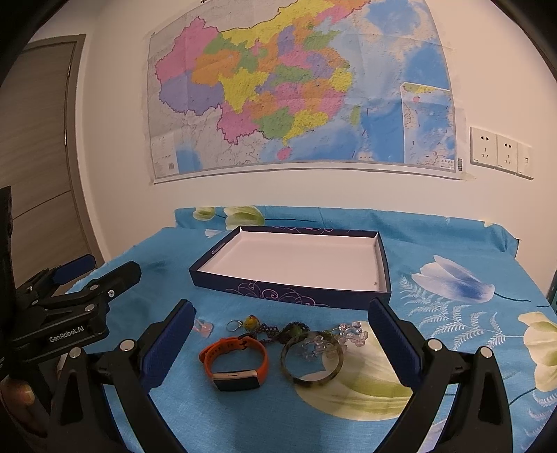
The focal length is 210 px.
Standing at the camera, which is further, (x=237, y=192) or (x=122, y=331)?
(x=237, y=192)

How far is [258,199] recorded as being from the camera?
0.55 metres

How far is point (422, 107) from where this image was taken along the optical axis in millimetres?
317

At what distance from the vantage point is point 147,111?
549mm

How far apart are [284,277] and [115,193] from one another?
97.7 centimetres

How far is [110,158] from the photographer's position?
2.365 ft

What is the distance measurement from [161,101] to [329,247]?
0.69 m

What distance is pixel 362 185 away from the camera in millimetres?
446

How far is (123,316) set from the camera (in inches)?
10.02

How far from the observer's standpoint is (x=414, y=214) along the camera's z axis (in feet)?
1.37

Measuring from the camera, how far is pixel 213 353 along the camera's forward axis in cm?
20.0

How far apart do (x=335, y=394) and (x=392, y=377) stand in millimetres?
59

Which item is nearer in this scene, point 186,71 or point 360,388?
point 360,388

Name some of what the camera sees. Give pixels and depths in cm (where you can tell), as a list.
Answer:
- orange watch (237, 362): 19.8 cm
- dark beaded string (275, 331)
- greenish bangle (312, 359)

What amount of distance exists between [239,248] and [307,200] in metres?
0.20

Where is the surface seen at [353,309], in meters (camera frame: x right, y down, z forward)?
(0.093, 0.087, 0.252)

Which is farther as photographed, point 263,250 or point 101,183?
point 101,183

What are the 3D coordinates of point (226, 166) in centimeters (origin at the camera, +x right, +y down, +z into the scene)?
(-14.6, -20.4, 54.3)
